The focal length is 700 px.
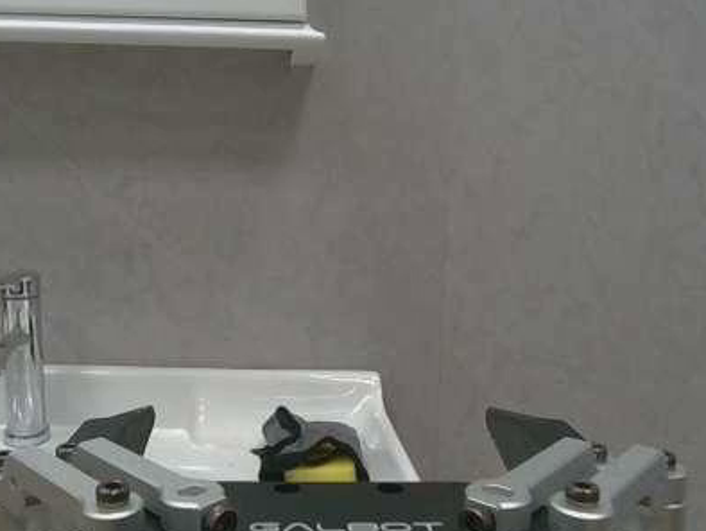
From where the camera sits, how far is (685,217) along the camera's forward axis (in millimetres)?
903

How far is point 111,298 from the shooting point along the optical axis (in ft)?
2.683

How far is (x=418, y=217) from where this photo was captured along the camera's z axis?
86.0cm

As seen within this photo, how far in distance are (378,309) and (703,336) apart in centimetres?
41.4

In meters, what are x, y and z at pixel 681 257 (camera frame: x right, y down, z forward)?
(0.405, -0.010, 0.908)

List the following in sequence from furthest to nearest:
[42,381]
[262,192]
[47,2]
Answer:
[262,192]
[42,381]
[47,2]

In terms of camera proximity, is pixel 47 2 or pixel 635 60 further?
pixel 635 60

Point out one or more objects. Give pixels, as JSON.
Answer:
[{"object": "tap", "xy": [17, 359]}]

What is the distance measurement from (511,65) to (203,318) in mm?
478

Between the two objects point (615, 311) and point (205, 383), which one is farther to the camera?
point (615, 311)

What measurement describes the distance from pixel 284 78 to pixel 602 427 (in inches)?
23.24

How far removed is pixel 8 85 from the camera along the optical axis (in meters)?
0.775

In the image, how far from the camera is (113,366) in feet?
2.683

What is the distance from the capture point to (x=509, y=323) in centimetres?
89.0

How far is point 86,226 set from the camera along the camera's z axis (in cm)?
80.5

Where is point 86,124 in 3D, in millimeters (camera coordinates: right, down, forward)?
(-312, -165, 792)

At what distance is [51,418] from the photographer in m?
0.792

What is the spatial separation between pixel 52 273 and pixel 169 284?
13.9 cm
